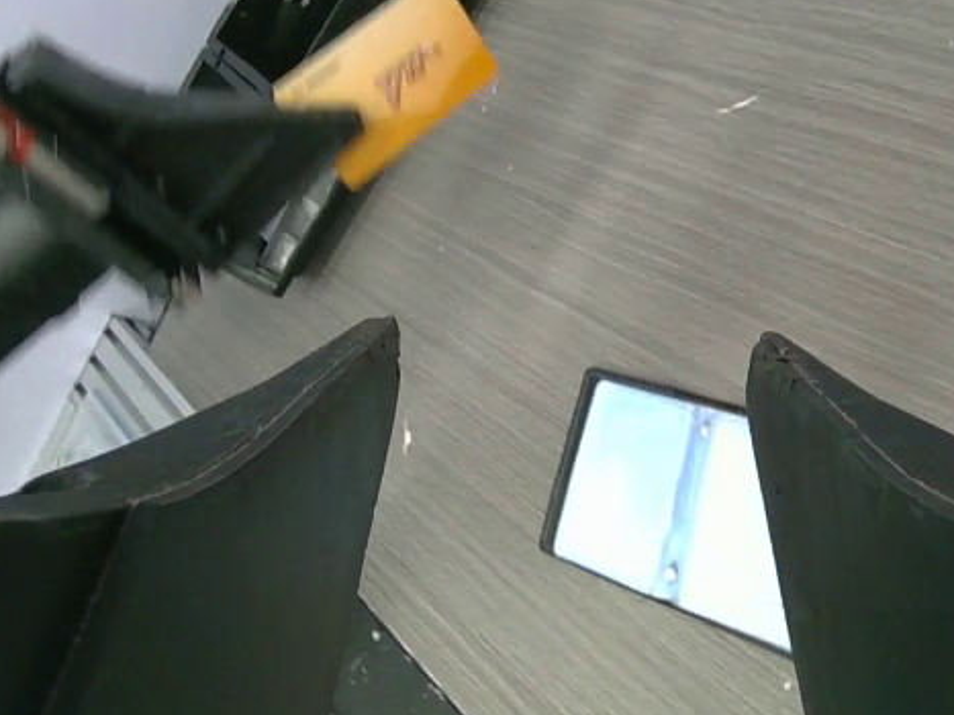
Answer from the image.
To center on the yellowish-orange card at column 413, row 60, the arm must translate left.
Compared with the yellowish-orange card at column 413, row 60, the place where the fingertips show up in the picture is lower.
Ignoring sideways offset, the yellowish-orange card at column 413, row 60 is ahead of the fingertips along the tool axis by 19.6 centimeters.
